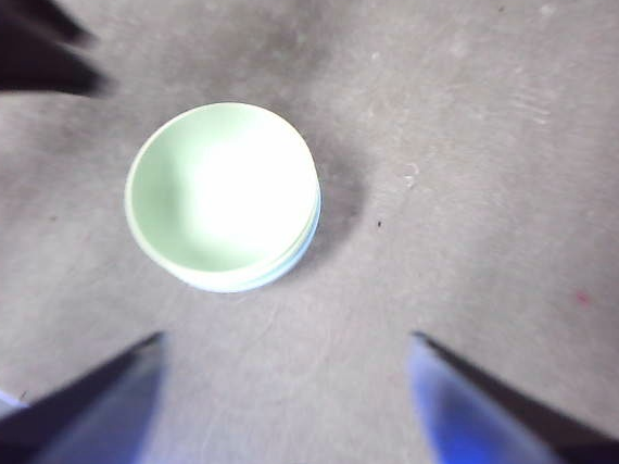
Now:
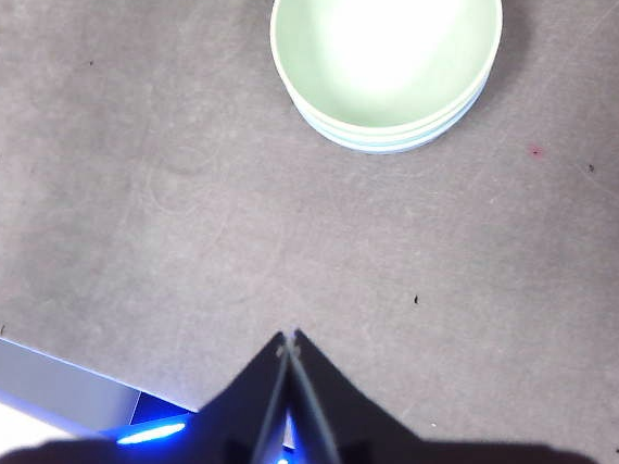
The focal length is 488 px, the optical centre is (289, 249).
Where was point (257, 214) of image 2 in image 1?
[306, 316]
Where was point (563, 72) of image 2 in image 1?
[613, 229]
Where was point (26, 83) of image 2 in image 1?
[97, 156]
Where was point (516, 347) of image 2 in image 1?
out of view
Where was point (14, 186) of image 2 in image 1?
[65, 251]
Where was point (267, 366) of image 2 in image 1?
on the gripper
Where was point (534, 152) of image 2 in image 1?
[584, 300]
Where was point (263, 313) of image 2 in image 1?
[300, 419]
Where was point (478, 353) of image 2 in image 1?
out of view
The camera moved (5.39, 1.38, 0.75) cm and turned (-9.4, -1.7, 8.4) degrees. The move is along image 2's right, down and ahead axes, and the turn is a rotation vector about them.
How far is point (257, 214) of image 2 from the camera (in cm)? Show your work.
In image 1: (306, 316)
Lens distortion: small
Corrected for the turn = (306, 316) rotated by (9.4, 1.7, -8.4) degrees = (324, 232)
Shift in x = 324 − 257 = 67 px
Pixels from centre = 324 − 289 = 35 px
Depth = (focal length × move right − pixels from centre × move ahead) / shift = (488 × 5.39 − 35 × 0.75) / 67 = (2630.32 − 26.25) / 67 = 2604.07 / 67 = 38.9 cm
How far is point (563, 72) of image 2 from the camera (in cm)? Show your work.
In image 1: (613, 229)
Lens distortion: small
Corrected for the turn = (613, 229) rotated by (9.4, 1.7, -8.4) degrees = (631, 95)
Shift in x = 631 − 563 = 68 px
Pixels from centre = 631 − 289 = 342 px
Depth = (focal length × move right − pixels from centre × move ahead) / shift = (488 × 5.39 − 342 × 0.75) / 68 = (2630.32 − 256.5) / 68 = 2373.82 / 68 = 34.9 cm
